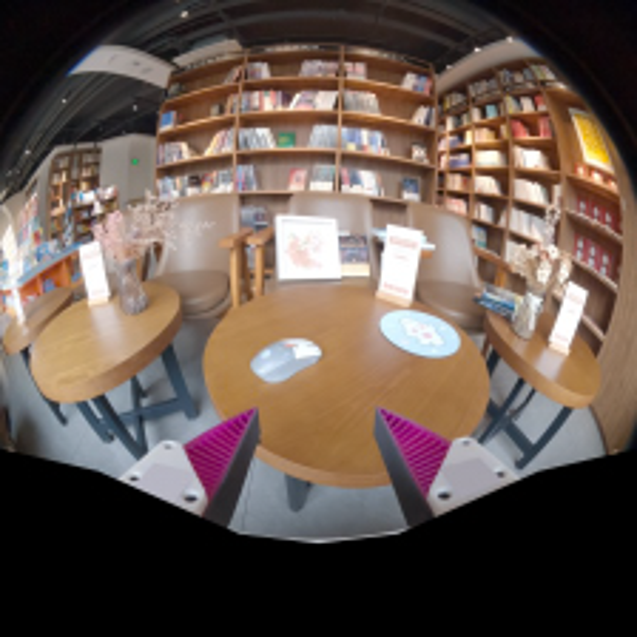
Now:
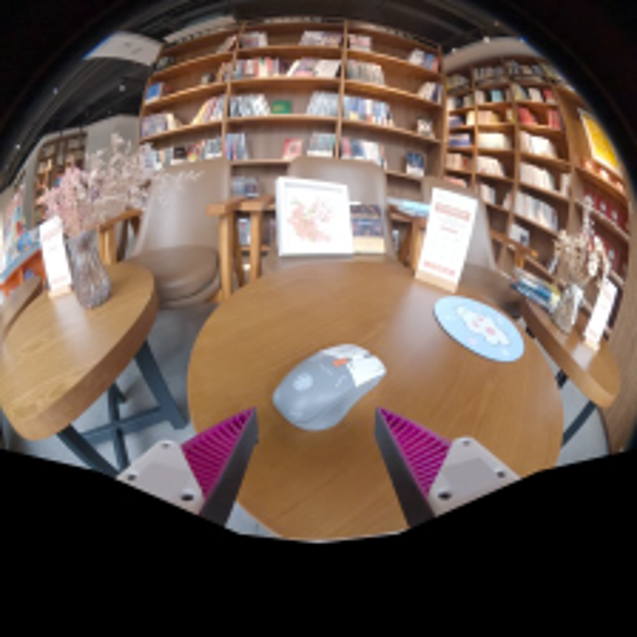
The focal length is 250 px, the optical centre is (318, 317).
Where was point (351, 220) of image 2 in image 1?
[339, 249]
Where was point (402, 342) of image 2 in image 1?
[345, 341]
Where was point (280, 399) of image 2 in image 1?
[254, 365]
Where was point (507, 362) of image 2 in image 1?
[435, 358]
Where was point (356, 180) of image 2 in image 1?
[347, 213]
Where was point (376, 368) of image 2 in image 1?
[314, 352]
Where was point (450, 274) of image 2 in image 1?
[404, 293]
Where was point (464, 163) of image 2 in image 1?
[464, 183]
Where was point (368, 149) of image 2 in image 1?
[365, 178]
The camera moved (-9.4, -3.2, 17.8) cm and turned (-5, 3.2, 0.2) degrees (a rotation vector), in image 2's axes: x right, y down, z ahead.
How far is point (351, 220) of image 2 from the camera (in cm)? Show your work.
Match in image 1: (339, 249)
Lens distortion: small
Without the rotation = (339, 249) rotated by (5, -3.2, -0.2) degrees = (325, 225)
Disparity in x = 325 - 351 = -26 px
Pixels from centre = 325 - 318 = 7 px
Depth = (focal length · move right - pixels from centre · move ahead) / disparity = (250 · (-9.4) - 7 · 17.8) / (-26) = (-2350 - 124.6) / (-26) = -2474.6 / (-26) = 95.2 cm
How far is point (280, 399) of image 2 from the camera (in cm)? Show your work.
Match in image 1: (254, 365)
Lens distortion: small
Without the rotation = (254, 365) rotated by (5, -3.2, -0.2) degrees = (240, 344)
Disparity in y = 344 - 399 = -55 px
Pixels from centre = 344 - 317 = 27 px
Depth = (focal length · move down - pixels from centre · move ahead) / disparity = (250 · (-3.2) - 27 · 17.8) / (-55) = (-800 - 480.6) / (-55) = -1280.6 / (-55) = 23.3 cm
